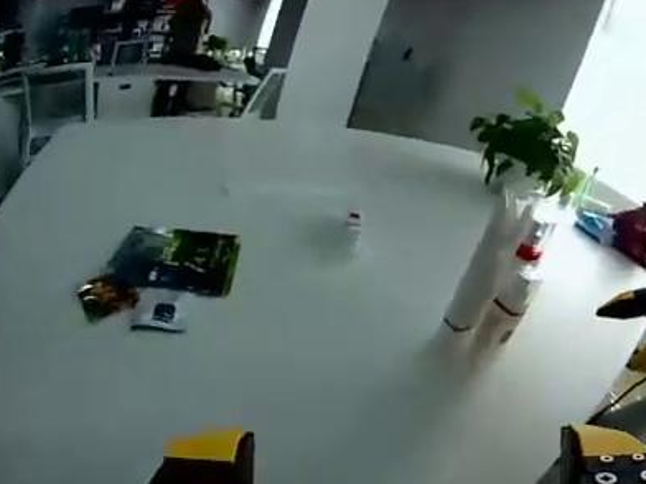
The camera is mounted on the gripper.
The range from the camera to the surface at (417, 311) is 398 mm.
Seen from the camera, the surface at (597, 241) lies at a depth of 897 mm.
When the surface at (600, 96) and the surface at (154, 277) are compared by distance to the camera, the closer is the surface at (154, 277).
